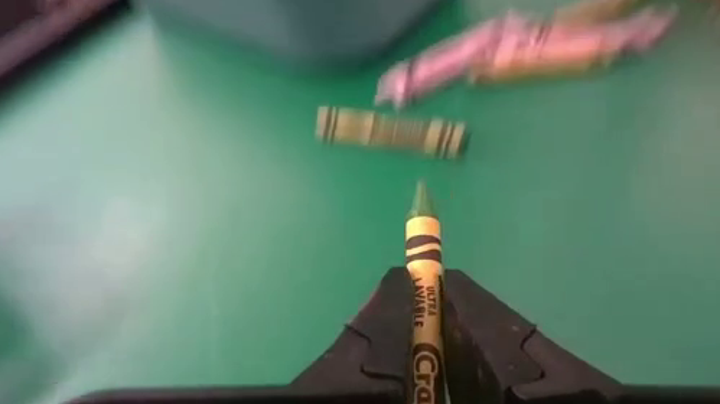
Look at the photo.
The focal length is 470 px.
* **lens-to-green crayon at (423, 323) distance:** 0.076 meters
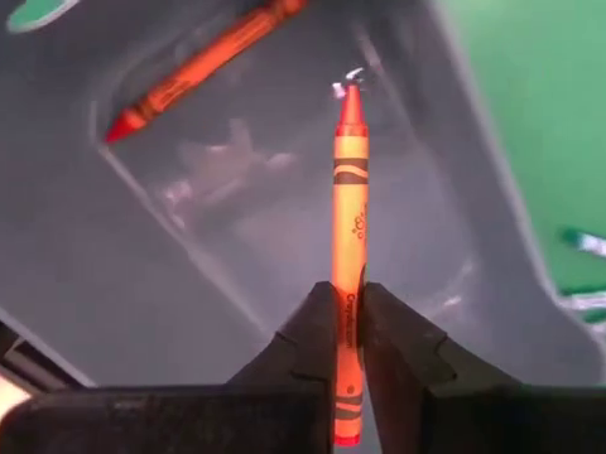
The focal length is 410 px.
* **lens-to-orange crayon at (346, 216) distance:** 0.096 meters
